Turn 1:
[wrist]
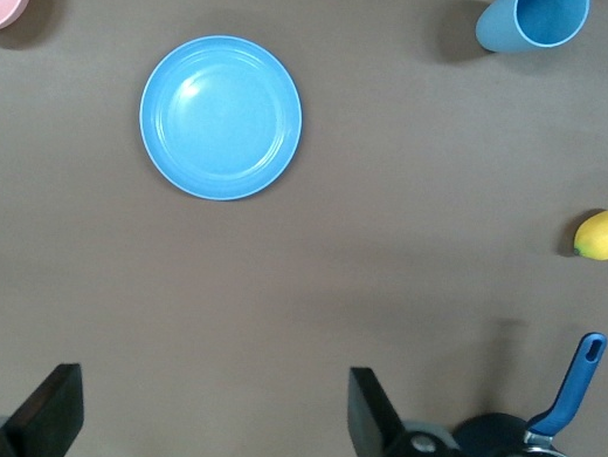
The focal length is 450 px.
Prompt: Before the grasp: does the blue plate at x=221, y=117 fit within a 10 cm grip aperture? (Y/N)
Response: N

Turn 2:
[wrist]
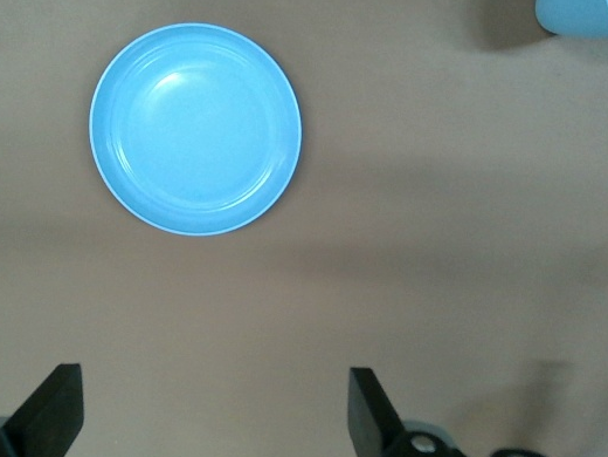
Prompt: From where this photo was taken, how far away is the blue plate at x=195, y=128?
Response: 44.1 cm

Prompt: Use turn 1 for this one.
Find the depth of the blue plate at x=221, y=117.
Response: 57.3 cm

